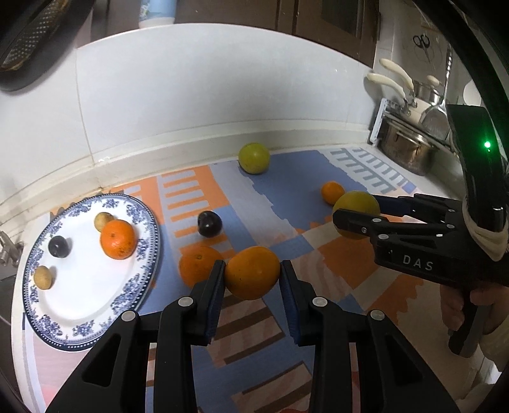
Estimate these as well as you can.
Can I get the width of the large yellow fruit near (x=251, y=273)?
3.5 centimetres.
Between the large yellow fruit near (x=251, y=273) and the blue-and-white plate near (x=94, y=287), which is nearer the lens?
The large yellow fruit.
